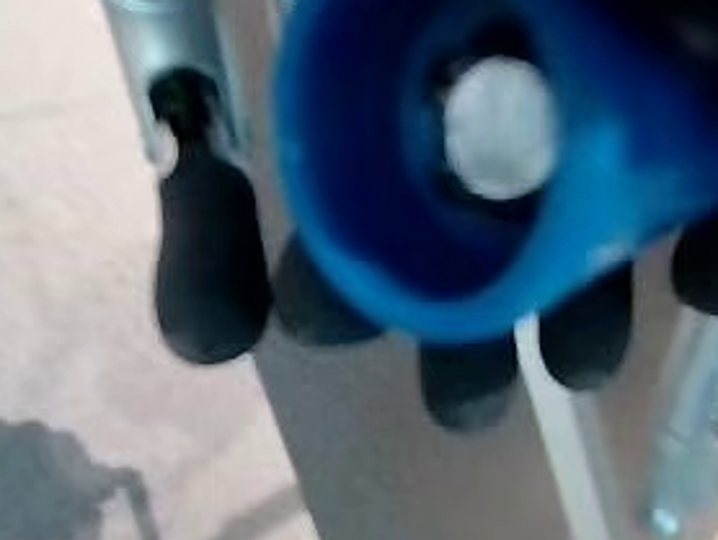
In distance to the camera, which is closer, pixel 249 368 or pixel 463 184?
pixel 463 184

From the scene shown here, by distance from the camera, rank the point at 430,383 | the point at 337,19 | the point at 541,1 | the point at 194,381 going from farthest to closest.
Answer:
the point at 194,381, the point at 430,383, the point at 337,19, the point at 541,1

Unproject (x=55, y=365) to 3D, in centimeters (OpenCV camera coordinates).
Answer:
(-18.3, 6.0, 51.0)

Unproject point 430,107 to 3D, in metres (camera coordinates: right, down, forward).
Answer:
(0.009, -0.019, 0.105)

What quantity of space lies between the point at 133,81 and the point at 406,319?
54 mm

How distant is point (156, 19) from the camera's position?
0.117m

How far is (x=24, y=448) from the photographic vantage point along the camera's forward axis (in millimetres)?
489

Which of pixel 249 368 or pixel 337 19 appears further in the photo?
pixel 249 368

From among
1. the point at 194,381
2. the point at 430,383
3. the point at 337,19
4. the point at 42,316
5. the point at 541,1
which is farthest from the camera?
the point at 194,381

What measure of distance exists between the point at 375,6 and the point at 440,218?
0.079 ft

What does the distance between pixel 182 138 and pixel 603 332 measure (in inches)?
2.63

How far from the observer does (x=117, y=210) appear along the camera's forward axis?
0.555 m

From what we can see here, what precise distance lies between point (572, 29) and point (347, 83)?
0.106 feet

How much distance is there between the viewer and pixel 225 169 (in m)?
0.120

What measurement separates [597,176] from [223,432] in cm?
51.3

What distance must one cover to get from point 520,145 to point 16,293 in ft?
1.534

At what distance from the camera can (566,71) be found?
8.3cm

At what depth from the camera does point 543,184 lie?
90 millimetres

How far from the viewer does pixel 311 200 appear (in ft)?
0.337

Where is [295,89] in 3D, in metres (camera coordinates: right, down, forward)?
(-0.007, -0.020, 0.101)

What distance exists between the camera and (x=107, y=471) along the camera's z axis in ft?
1.687

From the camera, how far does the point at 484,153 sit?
0.097m

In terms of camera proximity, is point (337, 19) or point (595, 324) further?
point (595, 324)
